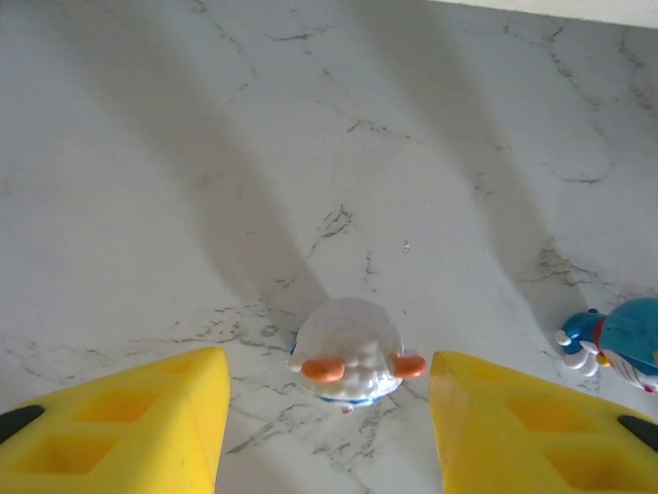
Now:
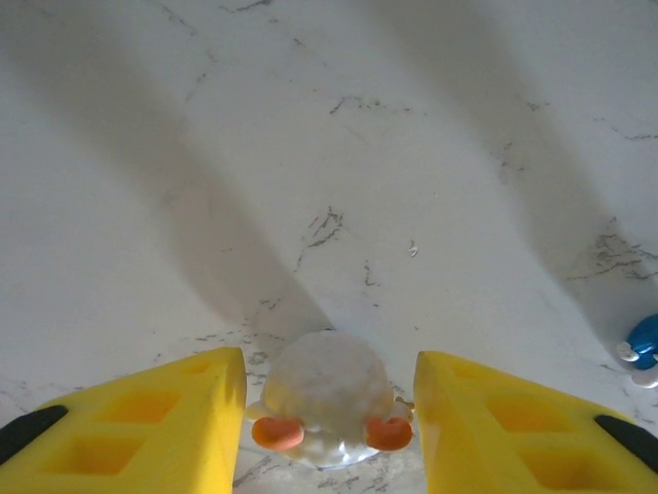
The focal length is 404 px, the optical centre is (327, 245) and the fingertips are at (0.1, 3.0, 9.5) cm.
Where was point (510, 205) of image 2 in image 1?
[480, 219]
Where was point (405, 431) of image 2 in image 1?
[421, 362]
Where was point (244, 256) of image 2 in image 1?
[265, 240]
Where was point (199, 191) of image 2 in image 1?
[231, 181]
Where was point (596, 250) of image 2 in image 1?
[540, 260]
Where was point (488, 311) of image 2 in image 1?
[461, 302]
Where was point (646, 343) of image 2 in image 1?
[576, 329]
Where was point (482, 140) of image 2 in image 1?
[462, 167]
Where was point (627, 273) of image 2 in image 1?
[561, 280]
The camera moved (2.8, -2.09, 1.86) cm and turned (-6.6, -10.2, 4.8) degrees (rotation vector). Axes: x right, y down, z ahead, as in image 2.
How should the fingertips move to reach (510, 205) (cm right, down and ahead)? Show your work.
Match in image 1: (480, 219)
Lens distortion: small
Without the rotation = (480, 219) rotated by (6.6, 10.2, -4.8) degrees = (568, 150)
Disparity in x = 568 − 510 = 58 px
Pixels from centre = 568 − 327 = 241 px
Depth = (focal length × move right − pixels from centre × move ahead) / disparity = (404 × 2.8 − 241 × 1.86) / 58 = (1131.2 − 448.26) / 58 = 682.94 / 58 = 11.8 cm
Right of the camera = (x − centre x) × depth / focal length = (510 − 327) × 11.8 / 404 = 5.3 cm
Down from the camera = (y − centre y) × depth / focal length = (205 − 245) × 11.8 / 404 = -1.2 cm
Offset = (right, down, depth) − fingertips = (5.3, -1.2, 11.8) − (0.1, 3.0, 9.5) = (5.2, -4.2, 2.3) cm
Between the fingers? no
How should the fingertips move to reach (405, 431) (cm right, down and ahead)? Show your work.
Match in image 1: (421, 362)
Lens distortion: small
Without the rotation = (421, 362) rotated by (6.6, 10.2, -4.8) degrees = (505, 307)
Disparity in y = 307 − 431 = -124 px
Pixels from centre = 307 − 245 = 62 px
Depth = (focal length × move down − pixels from centre × move ahead) / disparity = (404 × (-2.09) − 62 × 1.86) / (-124) = (-844.36 − 115.32) / (-124) = -959.68 / (-124) = 7.7 cm
Right of the camera = (x − centre x) × depth / focal length = (405 − 327) × 7.7 / 404 = 1.5 cm
Down from the camera = (y − centre y) × depth / focal length = (431 − 245) × 7.7 / 404 = 3.5 cm
Offset = (right, down, depth) − fingertips = (1.5, 3.5, 7.7) − (0.1, 3.0, 9.5) = (1.4, 0.5, -1.8) cm
Between the fingers? yes
